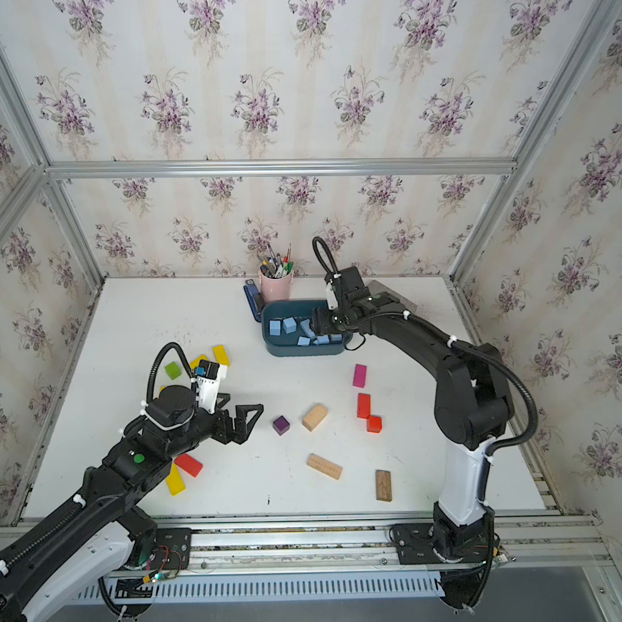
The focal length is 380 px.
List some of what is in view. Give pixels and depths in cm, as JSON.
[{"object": "magenta block", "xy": [359, 372], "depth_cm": 100.2}, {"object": "pink pen cup", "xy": [271, 290], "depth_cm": 113.2}, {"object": "pens in cup", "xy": [274, 267], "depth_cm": 112.5}, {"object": "red square block", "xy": [374, 423], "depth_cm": 90.2}, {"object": "purple cube block", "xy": [280, 424], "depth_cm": 89.0}, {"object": "tan wood block", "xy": [319, 411], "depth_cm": 91.9}]
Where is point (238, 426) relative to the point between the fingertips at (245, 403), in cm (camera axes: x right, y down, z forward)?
-0.8, 1.8, -9.9
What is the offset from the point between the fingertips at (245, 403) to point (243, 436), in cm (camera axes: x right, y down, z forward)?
0.1, 3.5, -9.7
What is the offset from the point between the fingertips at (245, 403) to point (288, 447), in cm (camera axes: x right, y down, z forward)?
9.2, 12.8, 11.1
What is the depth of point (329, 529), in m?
0.779
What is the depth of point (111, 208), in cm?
106.3
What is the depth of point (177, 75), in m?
0.831
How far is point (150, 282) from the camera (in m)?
1.230
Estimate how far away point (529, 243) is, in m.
0.961
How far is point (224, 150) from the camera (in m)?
0.960
